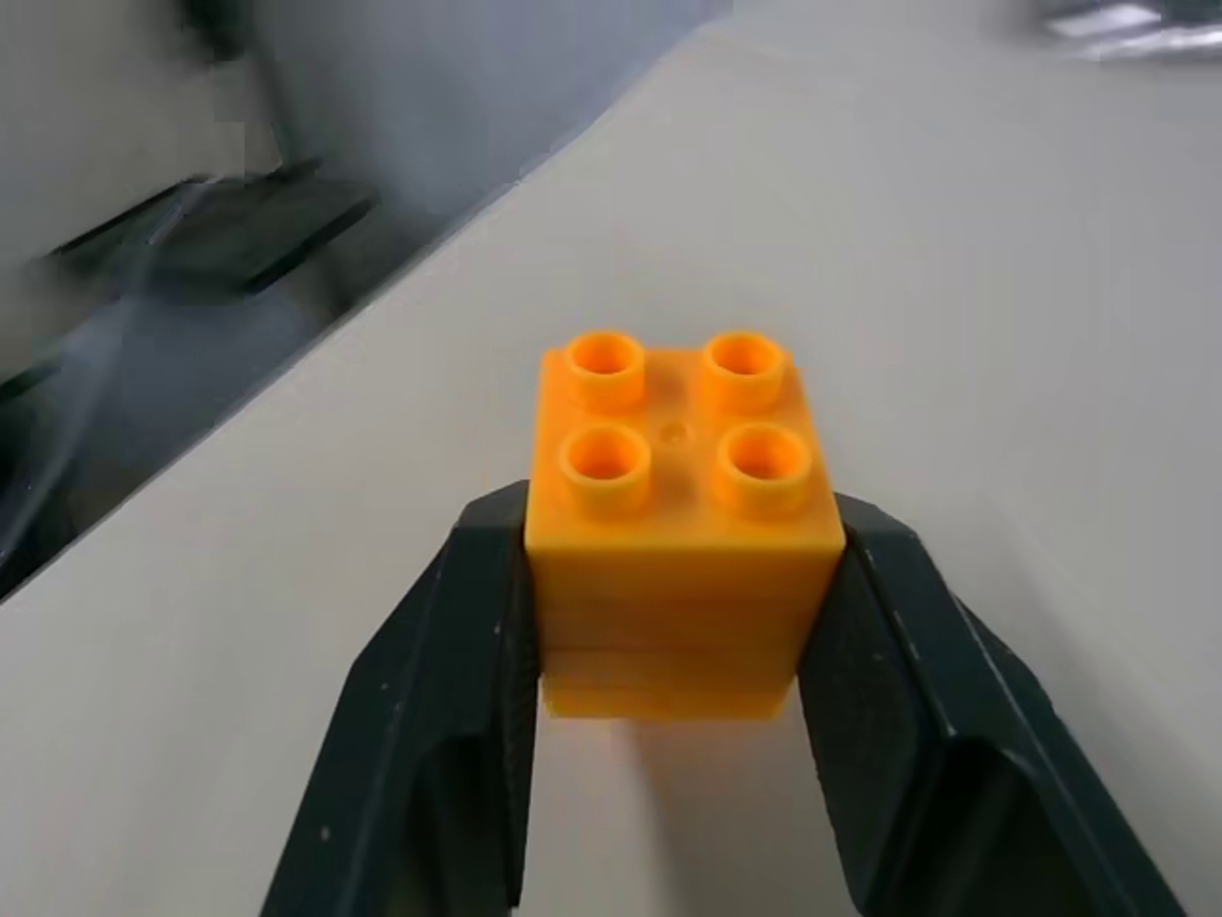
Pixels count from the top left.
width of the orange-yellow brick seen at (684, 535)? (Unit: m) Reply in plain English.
The orange-yellow brick seen at (684, 535) has a width of 0.03 m.

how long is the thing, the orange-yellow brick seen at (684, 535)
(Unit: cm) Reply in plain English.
From one end to the other, the orange-yellow brick seen at (684, 535) is roughly 5 cm.

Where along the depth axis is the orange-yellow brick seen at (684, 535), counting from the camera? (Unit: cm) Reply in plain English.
Along the camera's viewing axis, the orange-yellow brick seen at (684, 535) is 7 cm out.

